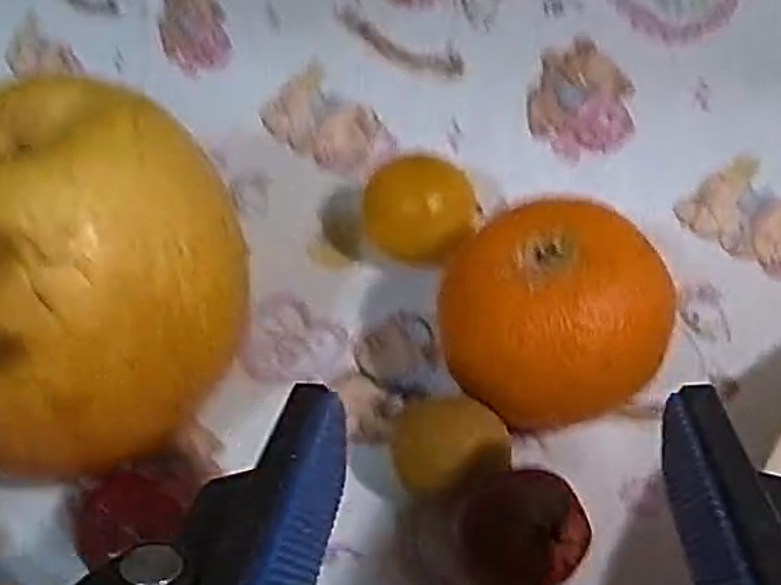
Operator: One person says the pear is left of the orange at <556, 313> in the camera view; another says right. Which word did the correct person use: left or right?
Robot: left
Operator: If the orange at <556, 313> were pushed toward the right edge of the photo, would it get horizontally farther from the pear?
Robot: yes
